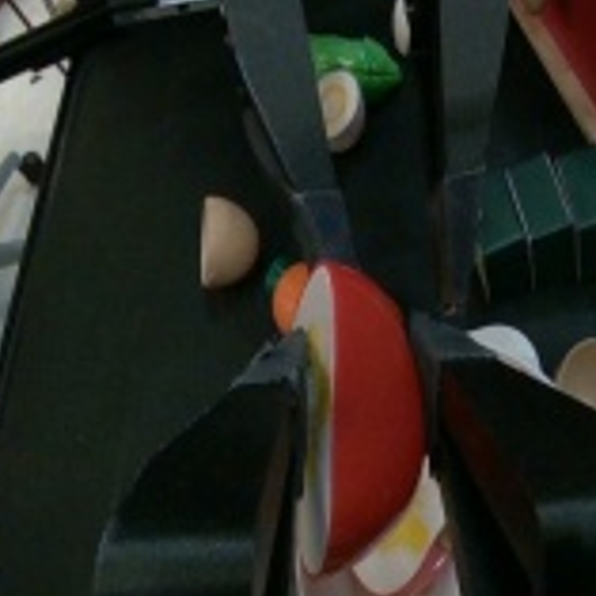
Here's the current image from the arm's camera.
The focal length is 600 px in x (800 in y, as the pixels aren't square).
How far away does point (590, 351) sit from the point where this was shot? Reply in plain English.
Roughly 24.1 cm from the viewpoint.
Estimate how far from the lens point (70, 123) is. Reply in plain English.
The camera is 51.2 cm from point (70, 123).
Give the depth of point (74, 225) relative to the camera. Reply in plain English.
Around 44.6 cm.
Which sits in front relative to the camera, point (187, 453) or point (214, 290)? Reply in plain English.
Point (187, 453), it seems.
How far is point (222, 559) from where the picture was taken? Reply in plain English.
Roughly 7.3 cm from the viewpoint.
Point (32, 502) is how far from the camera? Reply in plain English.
The camera is 35.2 cm from point (32, 502).
